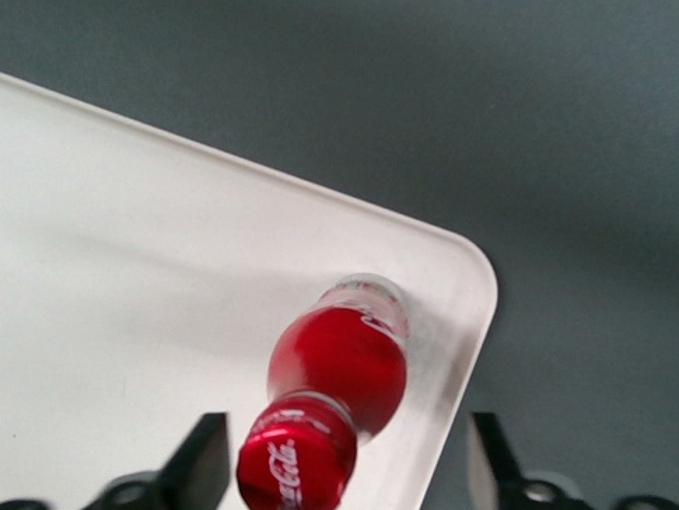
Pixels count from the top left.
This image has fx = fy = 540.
<question>Along the viewing direction, how far away is the bottle near [339, 366] (metres)? Number only.</question>
<answer>0.188</answer>
<question>Along the viewing direction, how far away is the point at [457, 28] (metres)? Number only.</question>
<answer>0.291</answer>
<question>Along the viewing direction, how far away is the point at [149, 339] (metres)? Number only.</question>
<answer>0.323</answer>
<question>Along the viewing direction, how far away is the point at [381, 397] (metres)? Number only.</question>
<answer>0.193</answer>
<question>Along the viewing direction, how far away is the point at [18, 205] (metres)? Number only.</question>
<answer>0.326</answer>
<question>Along the viewing direction, how far away is the point at [412, 170] (metres)? Number only.</question>
<answer>0.299</answer>
